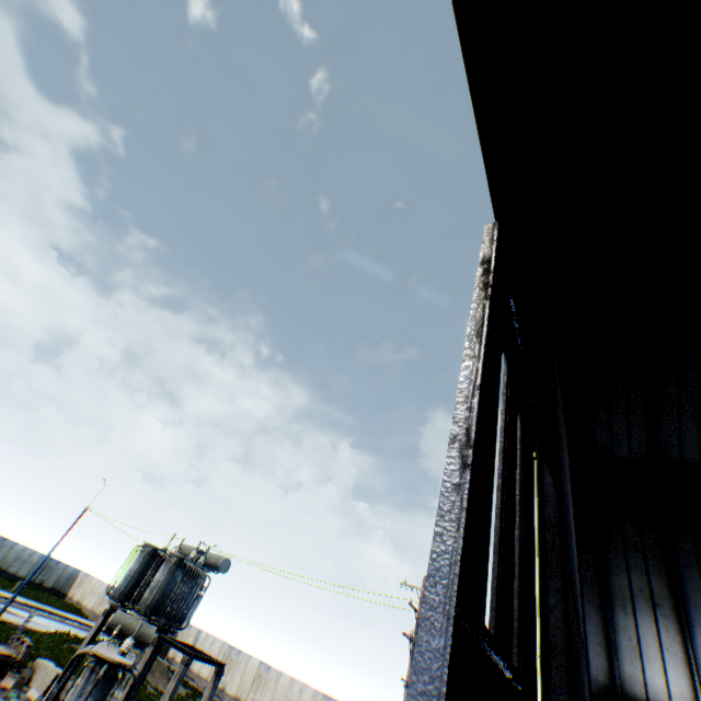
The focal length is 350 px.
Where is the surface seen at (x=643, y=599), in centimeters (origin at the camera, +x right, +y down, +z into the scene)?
(723, 615, 865)

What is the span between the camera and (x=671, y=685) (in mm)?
7754

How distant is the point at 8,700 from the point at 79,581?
43943 mm

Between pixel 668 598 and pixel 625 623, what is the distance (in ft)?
3.86

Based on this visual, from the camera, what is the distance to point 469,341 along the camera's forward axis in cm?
401

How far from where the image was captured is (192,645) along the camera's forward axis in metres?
16.9

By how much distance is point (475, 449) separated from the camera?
11.1 ft

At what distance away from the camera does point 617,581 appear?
9.05m

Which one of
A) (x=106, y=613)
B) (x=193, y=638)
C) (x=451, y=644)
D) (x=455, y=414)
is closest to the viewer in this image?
(x=451, y=644)

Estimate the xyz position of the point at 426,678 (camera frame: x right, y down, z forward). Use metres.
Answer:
(0.45, 1.94, 2.07)

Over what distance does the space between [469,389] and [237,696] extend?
132 ft

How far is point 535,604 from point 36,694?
21.4m

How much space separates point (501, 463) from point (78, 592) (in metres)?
63.3

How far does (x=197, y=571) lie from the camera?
18.9m

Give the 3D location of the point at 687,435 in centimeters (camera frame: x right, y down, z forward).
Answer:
(868, 219, 903)

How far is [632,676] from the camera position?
808 centimetres

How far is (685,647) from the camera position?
7.95 meters

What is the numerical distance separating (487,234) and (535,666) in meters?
6.52

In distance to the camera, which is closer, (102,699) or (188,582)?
(102,699)

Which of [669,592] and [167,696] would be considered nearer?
[669,592]

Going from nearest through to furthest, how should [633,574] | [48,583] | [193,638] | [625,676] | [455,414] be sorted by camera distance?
[455,414]
[625,676]
[633,574]
[193,638]
[48,583]

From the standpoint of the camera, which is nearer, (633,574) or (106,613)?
(633,574)

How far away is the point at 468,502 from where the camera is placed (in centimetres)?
275
